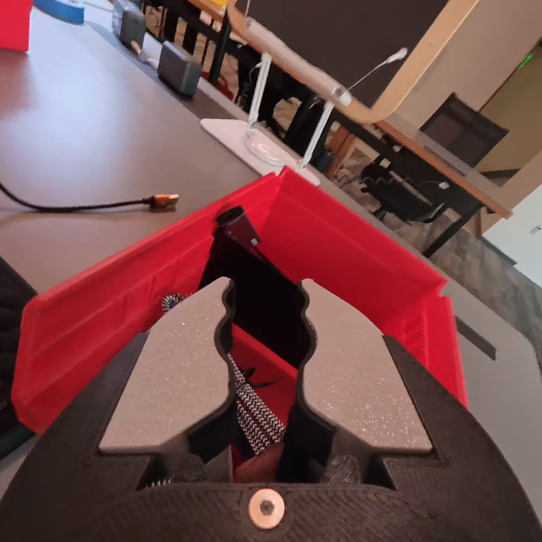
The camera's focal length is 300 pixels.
the spot at pixel (355, 332) depth: 4 in.
the blue tape roll at (59, 5) distance from lens: 24 in.
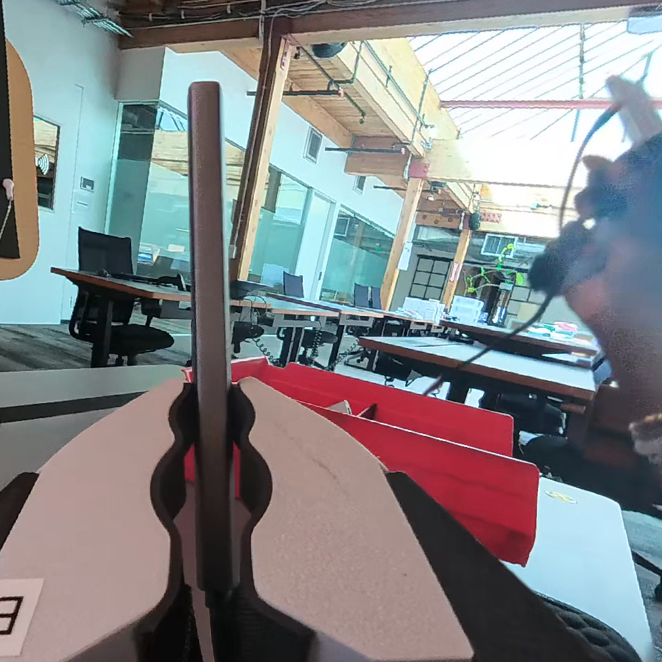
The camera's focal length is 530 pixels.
the spot at pixel (576, 381) depth: 78 in.
the spot at pixel (63, 59) distance from lens: 201 in.
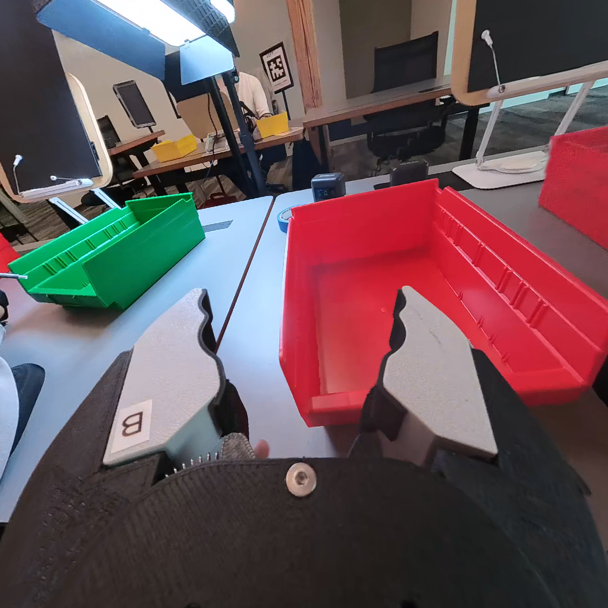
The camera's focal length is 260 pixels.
the green bin at (108, 260) depth: 16 in.
the grey table at (243, 296) distance from lens: 16 in.
